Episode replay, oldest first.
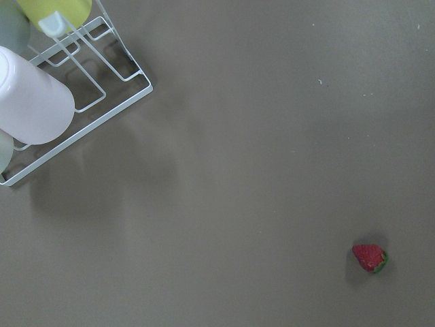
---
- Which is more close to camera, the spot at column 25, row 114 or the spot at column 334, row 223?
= spot at column 25, row 114
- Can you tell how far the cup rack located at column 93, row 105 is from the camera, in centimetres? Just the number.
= 42.4
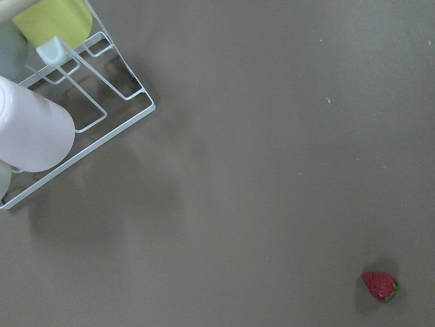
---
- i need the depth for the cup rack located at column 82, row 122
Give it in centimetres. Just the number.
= 41.2
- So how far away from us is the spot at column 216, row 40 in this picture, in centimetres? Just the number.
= 43.3
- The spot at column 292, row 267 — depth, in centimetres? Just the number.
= 36.9
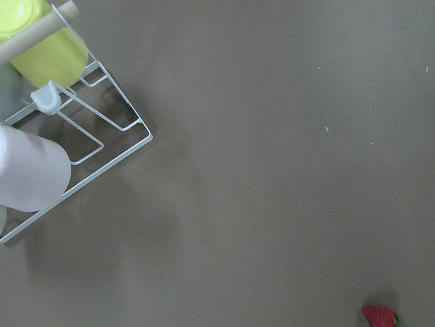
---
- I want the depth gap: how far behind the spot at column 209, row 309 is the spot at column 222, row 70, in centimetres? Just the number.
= 6.5
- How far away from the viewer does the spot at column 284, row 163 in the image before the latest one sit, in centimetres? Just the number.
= 39.5
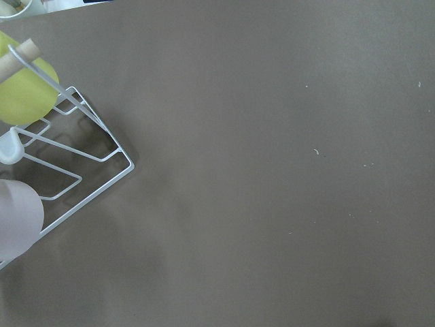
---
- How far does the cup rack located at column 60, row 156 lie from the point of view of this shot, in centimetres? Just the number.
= 39.3
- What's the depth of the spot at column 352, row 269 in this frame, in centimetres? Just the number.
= 36.1
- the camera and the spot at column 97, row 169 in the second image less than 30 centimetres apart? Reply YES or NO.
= NO.
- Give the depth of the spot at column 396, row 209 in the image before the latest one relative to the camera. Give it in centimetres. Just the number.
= 38.5
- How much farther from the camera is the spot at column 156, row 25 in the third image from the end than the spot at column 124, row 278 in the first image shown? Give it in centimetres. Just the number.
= 6.4
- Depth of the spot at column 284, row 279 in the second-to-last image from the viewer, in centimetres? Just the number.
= 37.0
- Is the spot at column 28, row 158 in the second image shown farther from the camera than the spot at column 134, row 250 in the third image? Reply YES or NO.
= NO.
